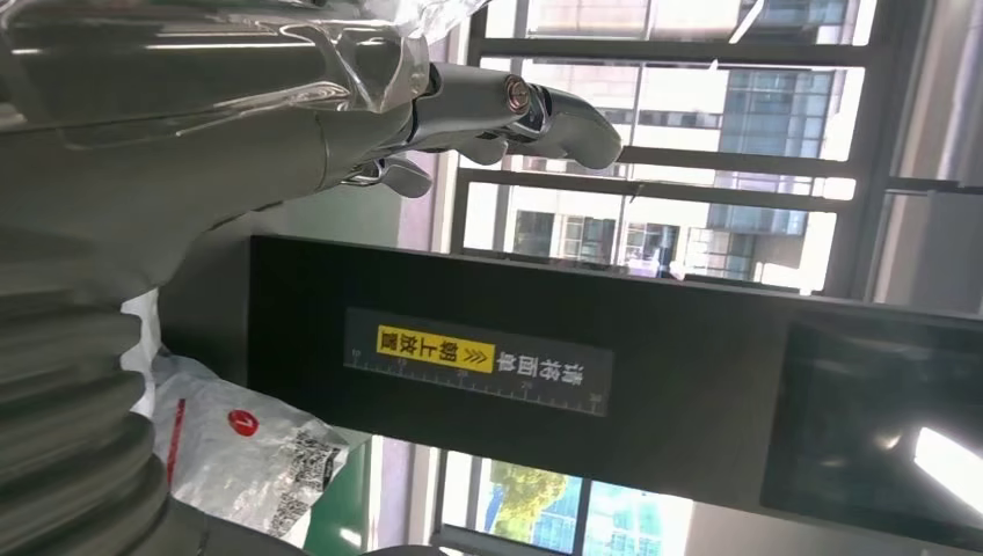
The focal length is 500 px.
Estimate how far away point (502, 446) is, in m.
0.350
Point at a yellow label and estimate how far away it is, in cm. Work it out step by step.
Location: (421, 346)
Opposite edges: (377, 338), (492, 359)
Size in pixels = sqrt((492 - 377)**2 + (359 - 338)**2) = 117 px
Actual size ~ 8.6 cm
Distance = focal length * actual size / size in pixels = 500 * 8.6 / 117 = 36.8 cm
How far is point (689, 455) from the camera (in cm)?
31.9
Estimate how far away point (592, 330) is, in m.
0.325
